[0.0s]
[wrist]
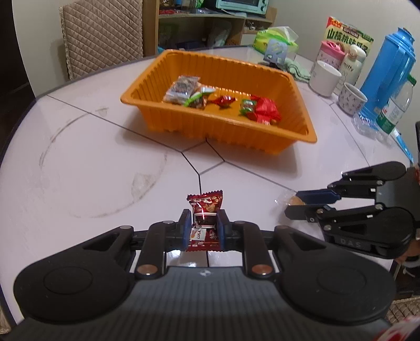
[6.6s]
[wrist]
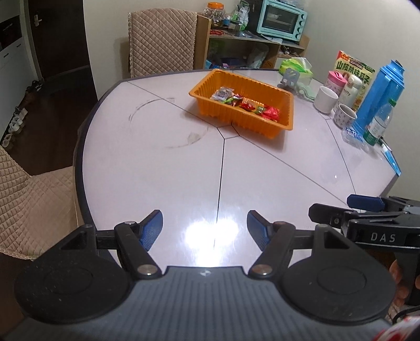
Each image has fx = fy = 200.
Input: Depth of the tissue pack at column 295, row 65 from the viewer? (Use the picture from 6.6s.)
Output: approx. 73.4 centimeters
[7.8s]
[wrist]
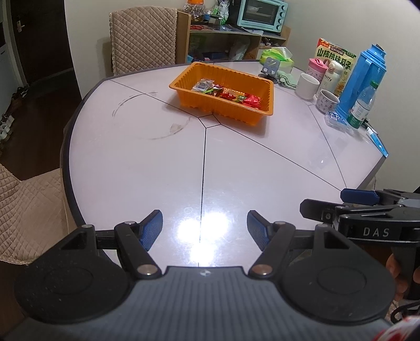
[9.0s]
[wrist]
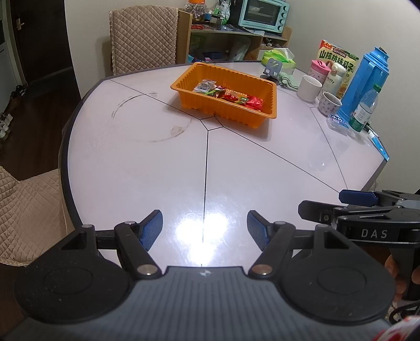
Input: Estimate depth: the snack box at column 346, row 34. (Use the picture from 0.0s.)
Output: approx. 43.7 centimeters
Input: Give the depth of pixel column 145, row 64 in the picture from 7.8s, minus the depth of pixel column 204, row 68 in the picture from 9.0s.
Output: 55.2 centimeters
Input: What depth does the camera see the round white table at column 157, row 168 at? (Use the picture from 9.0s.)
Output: approx. 38.6 centimeters
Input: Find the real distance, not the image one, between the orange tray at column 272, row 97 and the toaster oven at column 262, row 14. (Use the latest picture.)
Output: approx. 117.5 centimeters
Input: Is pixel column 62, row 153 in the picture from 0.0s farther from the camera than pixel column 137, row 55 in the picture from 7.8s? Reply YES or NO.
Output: NO
